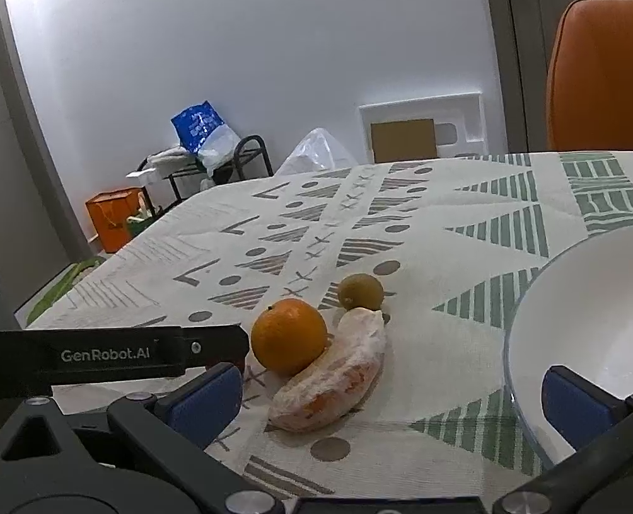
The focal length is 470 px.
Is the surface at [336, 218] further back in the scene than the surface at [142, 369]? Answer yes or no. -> yes
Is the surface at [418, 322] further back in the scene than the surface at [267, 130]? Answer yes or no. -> no
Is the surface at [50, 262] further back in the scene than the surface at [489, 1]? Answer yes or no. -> yes
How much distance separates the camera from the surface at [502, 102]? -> 1.50 meters
